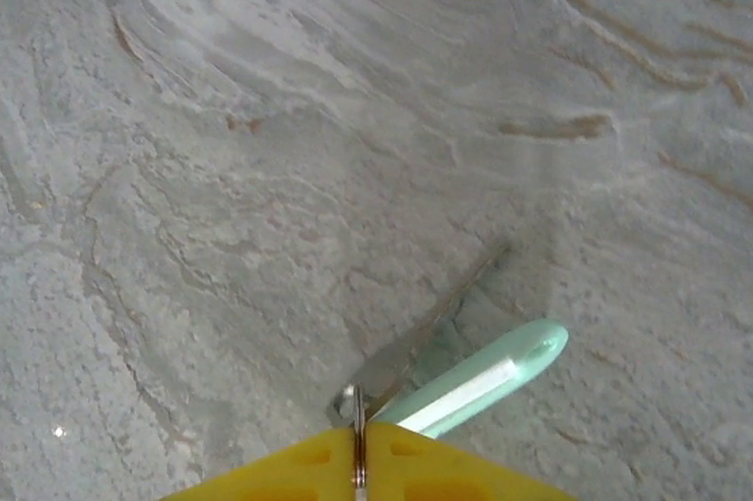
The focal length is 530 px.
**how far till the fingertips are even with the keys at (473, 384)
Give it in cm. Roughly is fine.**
1 centimetre

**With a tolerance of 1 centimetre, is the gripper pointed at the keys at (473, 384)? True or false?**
false

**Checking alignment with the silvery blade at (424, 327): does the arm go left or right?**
right

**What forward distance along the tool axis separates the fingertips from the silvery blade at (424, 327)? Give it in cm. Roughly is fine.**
3 centimetres

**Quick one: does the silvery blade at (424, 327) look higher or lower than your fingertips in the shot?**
higher

